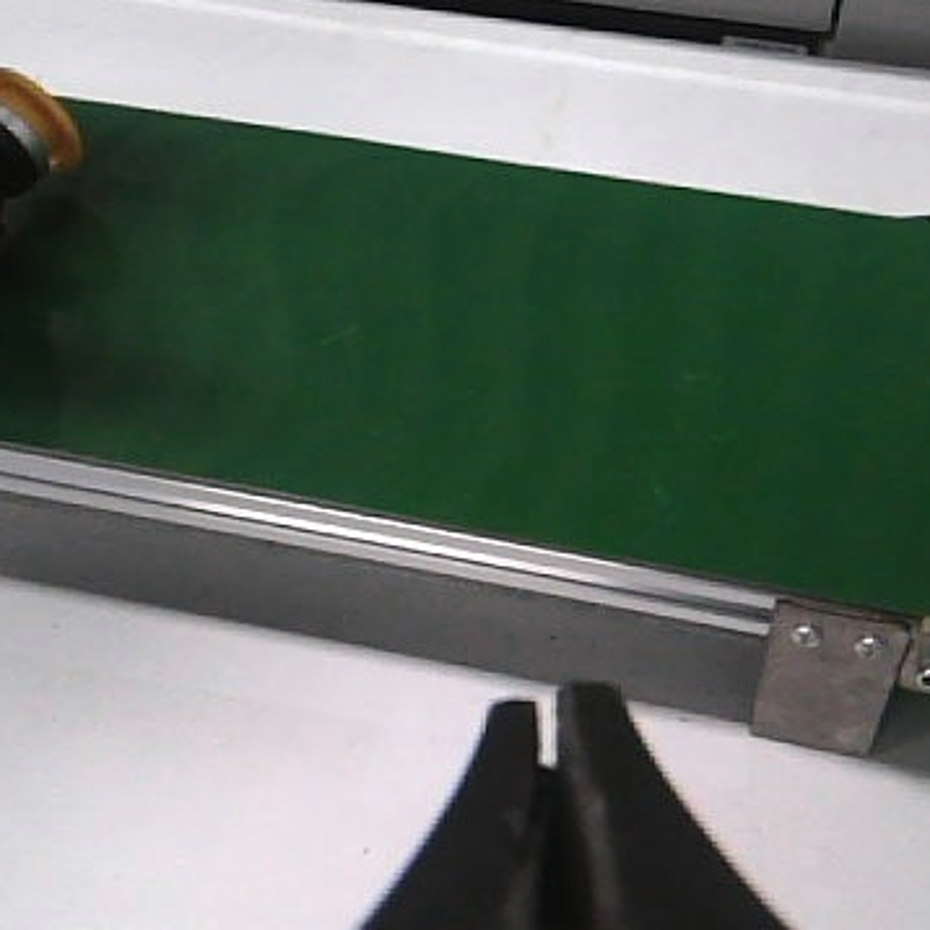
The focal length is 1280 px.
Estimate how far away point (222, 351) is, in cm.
36.6
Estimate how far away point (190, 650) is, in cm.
38.4
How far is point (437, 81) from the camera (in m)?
0.56
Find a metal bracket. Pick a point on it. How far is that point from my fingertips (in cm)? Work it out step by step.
Where the fingertips would meet: at (575, 793), depth ≈ 11.7 cm
Metal bracket: at (829, 655), depth ≈ 32.3 cm
Ahead = object depth - fingertip depth = 32.3 - 11.7 = 20.6 cm
Right of the fingertips ≈ 7.0 cm
Down from the fingertips ≈ 2.2 cm
Total distance = sqrt(ahead^2 + right^2 + down^2) = sqrt(20.6^2 + 7.0^2 + 2.2^2) = 21.9 cm
